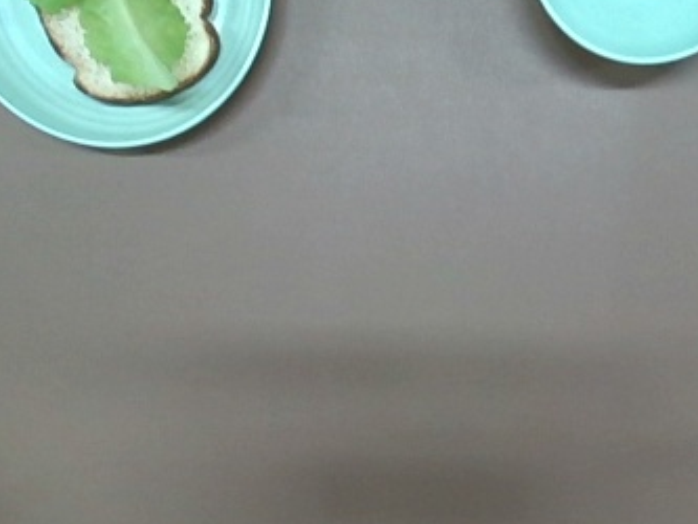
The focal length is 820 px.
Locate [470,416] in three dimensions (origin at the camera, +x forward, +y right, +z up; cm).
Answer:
(53.6, 8.2, -10.4)

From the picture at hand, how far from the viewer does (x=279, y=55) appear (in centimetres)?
53.1

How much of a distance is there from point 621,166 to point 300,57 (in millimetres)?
213

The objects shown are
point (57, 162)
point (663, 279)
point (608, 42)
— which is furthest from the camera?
point (57, 162)

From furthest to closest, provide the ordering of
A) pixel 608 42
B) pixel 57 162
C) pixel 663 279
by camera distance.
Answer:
pixel 57 162
pixel 663 279
pixel 608 42

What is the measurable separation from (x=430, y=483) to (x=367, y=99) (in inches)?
10.12

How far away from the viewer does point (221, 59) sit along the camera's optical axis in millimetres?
526

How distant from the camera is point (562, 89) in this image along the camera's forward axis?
1.678 ft

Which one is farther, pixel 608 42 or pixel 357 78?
pixel 357 78

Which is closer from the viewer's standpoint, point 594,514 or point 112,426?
point 594,514

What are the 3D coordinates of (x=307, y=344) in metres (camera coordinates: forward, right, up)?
(0.545, -0.027, -0.056)

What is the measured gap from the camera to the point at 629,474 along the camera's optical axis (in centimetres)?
52.6

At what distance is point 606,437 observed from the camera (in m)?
0.526

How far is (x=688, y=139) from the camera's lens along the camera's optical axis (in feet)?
1.653

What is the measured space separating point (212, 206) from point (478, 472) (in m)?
0.251

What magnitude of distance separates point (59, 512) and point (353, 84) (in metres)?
0.359

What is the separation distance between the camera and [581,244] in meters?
0.518

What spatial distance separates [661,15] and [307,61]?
216 millimetres

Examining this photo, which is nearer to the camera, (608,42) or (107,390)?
(608,42)

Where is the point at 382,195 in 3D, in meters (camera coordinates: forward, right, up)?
(0.531, 0.023, 0.041)

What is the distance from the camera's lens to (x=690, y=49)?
1.468 ft

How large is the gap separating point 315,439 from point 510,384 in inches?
5.42

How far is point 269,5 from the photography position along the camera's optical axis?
0.510m
